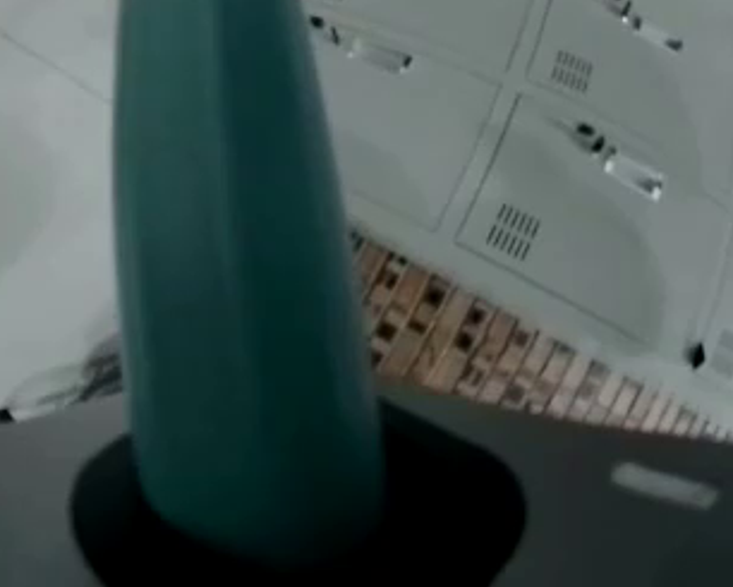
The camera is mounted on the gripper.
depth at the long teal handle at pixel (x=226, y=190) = 6.0 centimeters
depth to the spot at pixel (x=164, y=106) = 5.7 centimeters
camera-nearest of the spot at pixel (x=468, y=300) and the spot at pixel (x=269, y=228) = the spot at pixel (x=269, y=228)
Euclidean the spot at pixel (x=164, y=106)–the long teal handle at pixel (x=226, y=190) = 2.3 centimeters
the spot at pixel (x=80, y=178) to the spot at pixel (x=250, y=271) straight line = 46.9 centimeters
